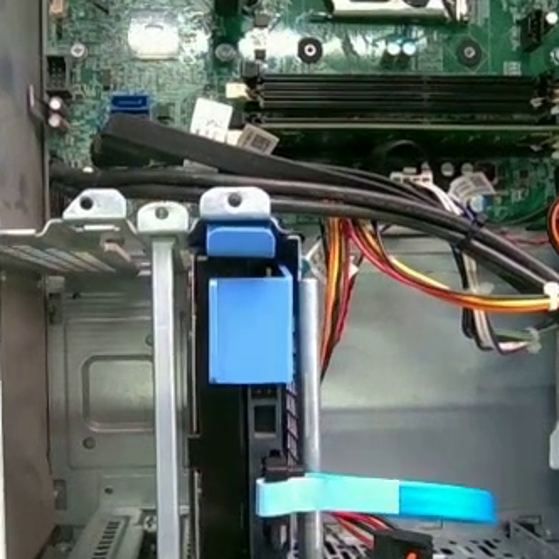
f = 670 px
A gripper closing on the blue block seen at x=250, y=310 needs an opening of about 0.8 inches.
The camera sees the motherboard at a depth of 11.8 inches.
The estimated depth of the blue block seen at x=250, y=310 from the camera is 6.5 inches.
